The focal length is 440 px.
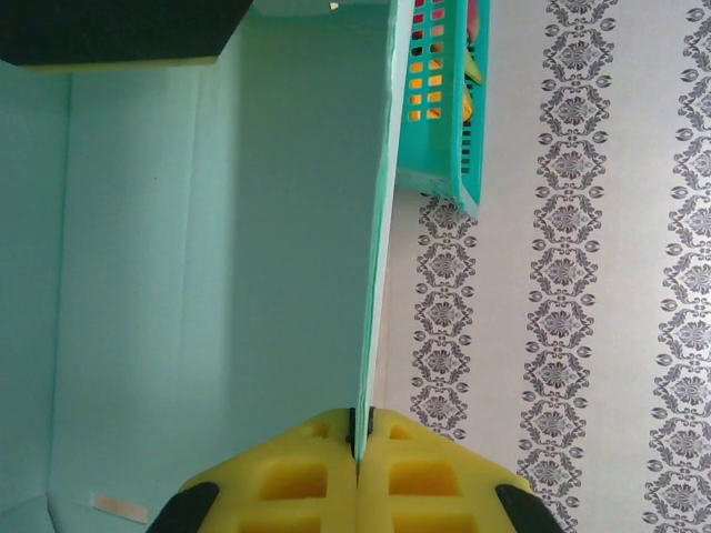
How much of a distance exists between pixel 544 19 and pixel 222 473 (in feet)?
1.865

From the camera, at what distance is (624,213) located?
1.541ft

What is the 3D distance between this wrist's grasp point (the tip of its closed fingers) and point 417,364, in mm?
470

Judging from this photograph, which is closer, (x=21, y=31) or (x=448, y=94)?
(x=21, y=31)

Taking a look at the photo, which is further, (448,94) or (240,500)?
(448,94)

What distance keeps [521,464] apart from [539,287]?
21.4cm

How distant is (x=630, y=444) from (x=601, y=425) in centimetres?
3.4

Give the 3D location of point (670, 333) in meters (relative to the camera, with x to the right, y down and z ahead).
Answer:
(0.336, 0.067, 0.462)

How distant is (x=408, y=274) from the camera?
1.793 ft

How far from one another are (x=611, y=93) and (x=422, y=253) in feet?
0.878

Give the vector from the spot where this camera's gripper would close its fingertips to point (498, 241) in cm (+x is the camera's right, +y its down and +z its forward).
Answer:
(16.6, -7.0, 41.9)

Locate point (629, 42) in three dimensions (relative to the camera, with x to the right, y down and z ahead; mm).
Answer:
(290, -242, 458)

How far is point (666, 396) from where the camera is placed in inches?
18.38

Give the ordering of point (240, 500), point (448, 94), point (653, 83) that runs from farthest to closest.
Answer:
point (653, 83), point (448, 94), point (240, 500)

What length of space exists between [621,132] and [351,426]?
1.676 feet

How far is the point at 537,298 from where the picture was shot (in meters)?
0.503

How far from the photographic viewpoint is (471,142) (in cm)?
50.0

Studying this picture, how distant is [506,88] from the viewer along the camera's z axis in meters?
0.499

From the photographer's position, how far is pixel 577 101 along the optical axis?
1.565ft

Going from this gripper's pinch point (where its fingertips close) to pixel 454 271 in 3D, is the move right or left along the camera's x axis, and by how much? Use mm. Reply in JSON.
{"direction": "right", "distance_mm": 119}

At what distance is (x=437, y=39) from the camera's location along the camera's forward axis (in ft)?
0.913

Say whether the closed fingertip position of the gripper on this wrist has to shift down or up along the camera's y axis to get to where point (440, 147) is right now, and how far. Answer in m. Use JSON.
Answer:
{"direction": "up", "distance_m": 0.115}

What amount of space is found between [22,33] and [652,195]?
539 millimetres

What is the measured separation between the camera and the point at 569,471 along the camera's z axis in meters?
0.502

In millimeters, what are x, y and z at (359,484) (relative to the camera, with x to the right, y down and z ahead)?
(1, 31, 63)

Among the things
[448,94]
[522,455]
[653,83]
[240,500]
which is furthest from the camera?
[522,455]

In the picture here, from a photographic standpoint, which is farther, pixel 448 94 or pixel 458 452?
pixel 448 94
